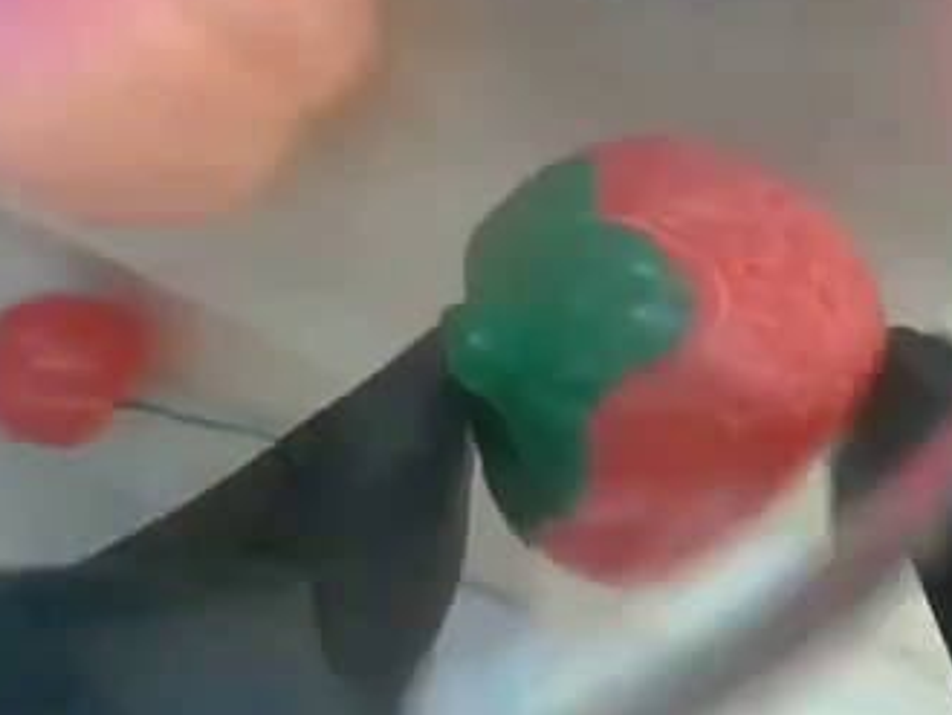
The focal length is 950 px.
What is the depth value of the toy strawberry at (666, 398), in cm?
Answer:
7.8 centimeters.
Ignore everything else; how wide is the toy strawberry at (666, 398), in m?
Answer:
0.041 meters.
